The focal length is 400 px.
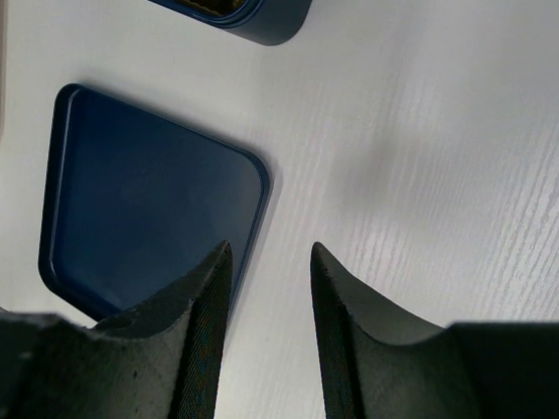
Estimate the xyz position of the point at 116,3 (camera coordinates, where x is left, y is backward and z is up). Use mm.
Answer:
(113, -268, 143)

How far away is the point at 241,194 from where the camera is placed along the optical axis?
0.853 feet

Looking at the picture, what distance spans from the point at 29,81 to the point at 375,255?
11.97 inches

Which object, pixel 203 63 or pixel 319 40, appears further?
pixel 203 63

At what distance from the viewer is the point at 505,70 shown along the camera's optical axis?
189 mm

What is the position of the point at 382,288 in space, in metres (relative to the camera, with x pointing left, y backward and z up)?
(-0.062, -0.237, -0.047)

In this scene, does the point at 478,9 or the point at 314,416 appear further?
the point at 314,416

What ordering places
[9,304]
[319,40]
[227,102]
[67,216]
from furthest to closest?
[9,304], [67,216], [227,102], [319,40]

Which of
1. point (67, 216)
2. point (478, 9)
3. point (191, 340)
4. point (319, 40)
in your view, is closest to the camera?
point (191, 340)

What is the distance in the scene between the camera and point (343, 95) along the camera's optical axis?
222 millimetres

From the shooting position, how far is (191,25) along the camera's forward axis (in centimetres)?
24.9

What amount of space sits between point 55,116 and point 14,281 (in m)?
0.188

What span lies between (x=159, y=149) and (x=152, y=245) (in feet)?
0.244

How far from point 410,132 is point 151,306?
0.173 m

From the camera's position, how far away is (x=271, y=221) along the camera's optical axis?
0.843ft

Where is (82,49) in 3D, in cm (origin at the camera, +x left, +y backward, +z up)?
(14.7, -28.8, 11.9)

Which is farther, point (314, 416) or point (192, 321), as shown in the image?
point (314, 416)

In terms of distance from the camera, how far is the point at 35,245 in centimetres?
35.8

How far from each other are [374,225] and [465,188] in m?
0.053

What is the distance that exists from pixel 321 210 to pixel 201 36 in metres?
0.134

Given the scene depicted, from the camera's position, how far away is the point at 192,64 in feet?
0.837

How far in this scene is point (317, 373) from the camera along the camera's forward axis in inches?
10.56

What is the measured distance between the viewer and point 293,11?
20.3 centimetres
